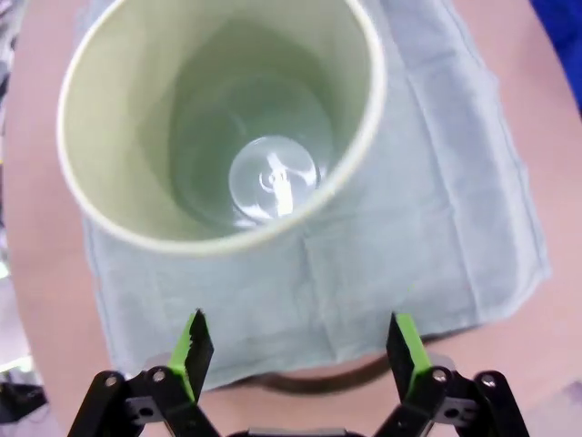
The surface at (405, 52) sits 22.1 cm from the camera.
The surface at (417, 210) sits 21.9 cm from the camera.
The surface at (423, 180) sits 21.8 cm from the camera.
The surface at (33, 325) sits 24.5 cm from the camera.
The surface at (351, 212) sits 22.2 cm from the camera.
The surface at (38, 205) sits 24.7 cm from the camera.
